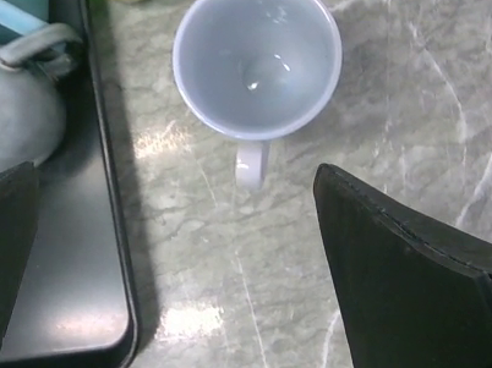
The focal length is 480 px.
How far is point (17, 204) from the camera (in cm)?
13.1
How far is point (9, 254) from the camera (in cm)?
12.5
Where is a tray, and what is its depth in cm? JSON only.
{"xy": [74, 333], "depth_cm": 35.2}
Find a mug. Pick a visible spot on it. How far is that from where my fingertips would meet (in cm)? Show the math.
Where the fingertips would meet: at (175, 176), depth ~ 14.9 cm
Mug: at (258, 42), depth ~ 29.4 cm
Forward = object depth - fingertip depth = 29.4 - 14.9 = 14.5 cm
Right of the fingertips ~ 4.6 cm
Down from the fingertips ~ -6.4 cm
Total distance = sqrt(forward**2 + right**2 + down**2) = sqrt(14.5**2 + 4.6**2 + (-6.4)**2) = 16.5 cm
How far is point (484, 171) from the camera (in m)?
0.303
